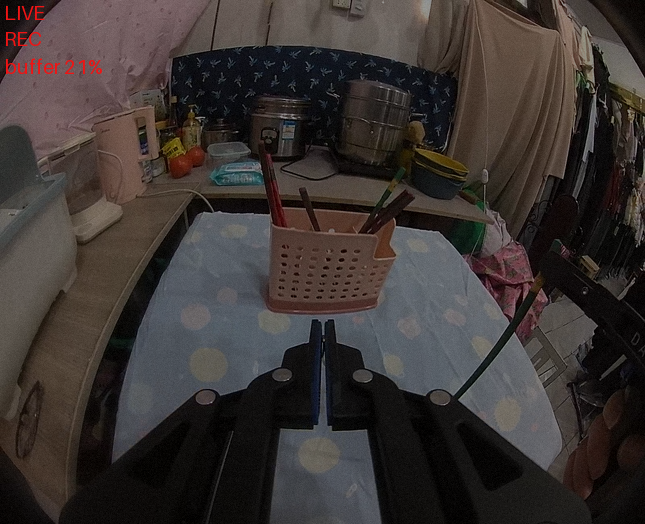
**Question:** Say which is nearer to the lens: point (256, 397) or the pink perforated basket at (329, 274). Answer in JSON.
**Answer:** {"result": "point (256, 397)"}

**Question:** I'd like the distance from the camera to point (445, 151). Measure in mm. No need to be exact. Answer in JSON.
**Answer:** {"result_mm": 1084}

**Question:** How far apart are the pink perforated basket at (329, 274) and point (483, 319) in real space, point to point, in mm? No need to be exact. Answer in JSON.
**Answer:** {"result_mm": 342}

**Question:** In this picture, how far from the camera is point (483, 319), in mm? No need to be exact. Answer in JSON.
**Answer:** {"result_mm": 420}

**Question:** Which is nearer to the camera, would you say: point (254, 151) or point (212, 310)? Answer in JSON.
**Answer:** {"result": "point (212, 310)"}

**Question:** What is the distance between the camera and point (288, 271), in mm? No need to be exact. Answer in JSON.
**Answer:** {"result_mm": 333}

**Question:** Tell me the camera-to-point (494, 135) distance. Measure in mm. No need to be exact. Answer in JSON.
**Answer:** {"result_mm": 970}

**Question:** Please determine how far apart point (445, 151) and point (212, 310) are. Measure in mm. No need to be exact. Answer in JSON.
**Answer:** {"result_mm": 1267}

